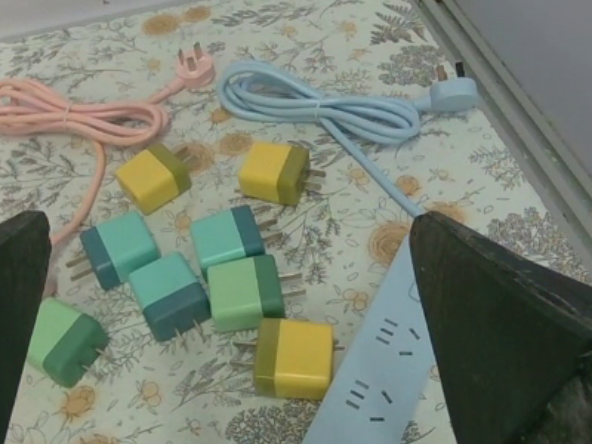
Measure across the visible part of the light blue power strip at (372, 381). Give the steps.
Physical size ≈ 4.4 cm
Edges: (341, 366), (416, 404)
Size in pixels = √((416 − 341)² + (404 − 366)²) = 84 px
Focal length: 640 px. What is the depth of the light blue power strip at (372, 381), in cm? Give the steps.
Depth = focal length × physical size / size in pixels = 640 × 4.4 / 84 = 33.5 cm
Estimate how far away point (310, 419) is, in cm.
37.1
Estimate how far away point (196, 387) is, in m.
0.394
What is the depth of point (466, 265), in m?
0.116
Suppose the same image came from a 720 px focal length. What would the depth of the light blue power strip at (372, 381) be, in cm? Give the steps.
Depth = focal length × physical size / size in pixels = 720 × 4.4 / 84 = 37.7 cm
